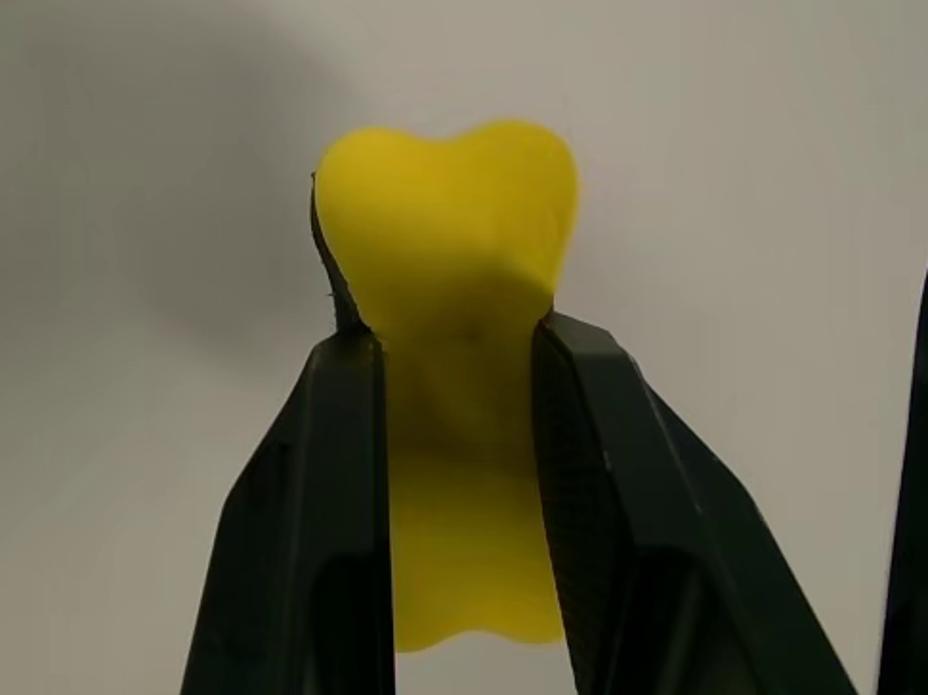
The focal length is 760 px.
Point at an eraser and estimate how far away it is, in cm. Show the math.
Position in the image: (451, 279)
Edges: (442, 139), (470, 631)
Apparent size = √((470 - 442)² + (631 - 139)²) = 493 px
Real size ≈ 6.1 cm
Depth = focal length · real size / apparent size = 760 · 6.1 / 493 = 9.4 cm
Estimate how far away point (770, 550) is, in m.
0.063
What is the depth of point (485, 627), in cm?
9.3
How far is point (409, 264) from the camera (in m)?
0.090
